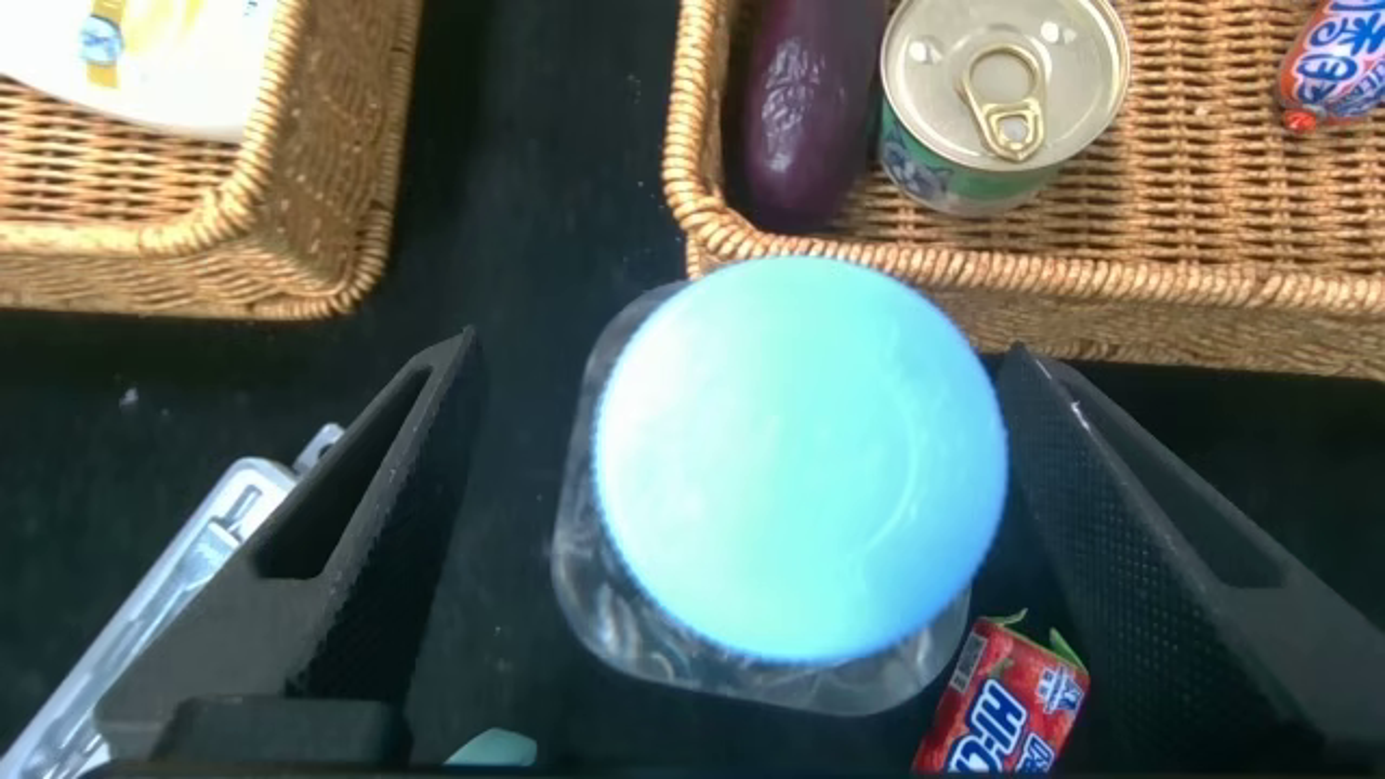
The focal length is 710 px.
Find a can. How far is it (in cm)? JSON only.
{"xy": [1003, 68], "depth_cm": 19.7}
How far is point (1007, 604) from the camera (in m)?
0.209
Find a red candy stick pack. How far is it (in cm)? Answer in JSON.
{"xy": [1018, 684], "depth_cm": 18.8}
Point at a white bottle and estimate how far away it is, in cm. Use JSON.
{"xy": [156, 61], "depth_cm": 22.1}
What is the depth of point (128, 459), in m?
0.236
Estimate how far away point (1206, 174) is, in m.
0.225
